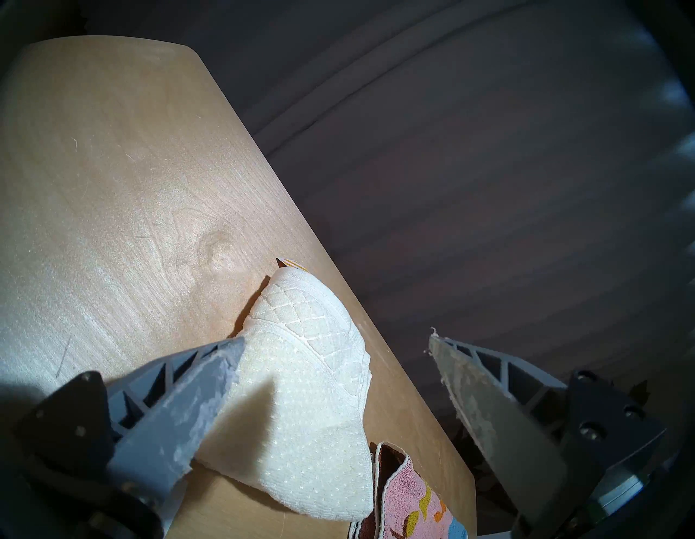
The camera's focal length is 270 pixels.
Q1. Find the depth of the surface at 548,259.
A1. 84.3 cm

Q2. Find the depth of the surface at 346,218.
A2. 94.8 cm

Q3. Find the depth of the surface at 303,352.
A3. 21.1 cm

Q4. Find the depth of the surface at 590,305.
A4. 87.7 cm

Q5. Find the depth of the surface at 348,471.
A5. 18.8 cm

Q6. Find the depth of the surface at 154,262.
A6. 18.2 cm

